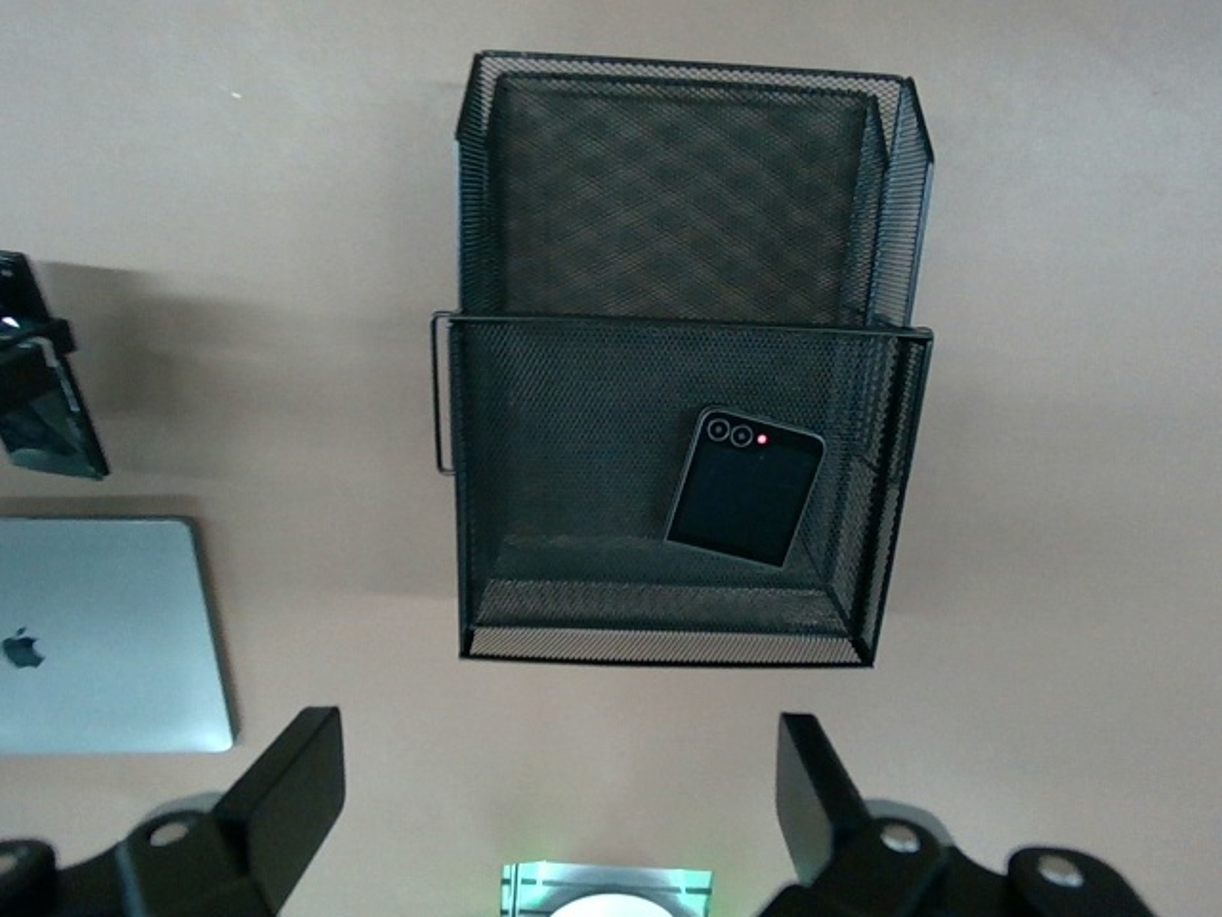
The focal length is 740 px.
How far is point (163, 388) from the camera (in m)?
0.530
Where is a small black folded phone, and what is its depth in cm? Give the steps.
Pixel: (743, 486)
Opposite edges: (727, 555), (765, 421)
Size in the image = sqrt((765 - 727)**2 + (555 - 421)**2) = 139 px
True size ~ 8.0 cm
Depth = focal length * true size / size in the image = 740 * 8.0 / 139 = 42.6 cm
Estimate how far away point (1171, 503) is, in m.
0.574
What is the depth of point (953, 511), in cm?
57.2
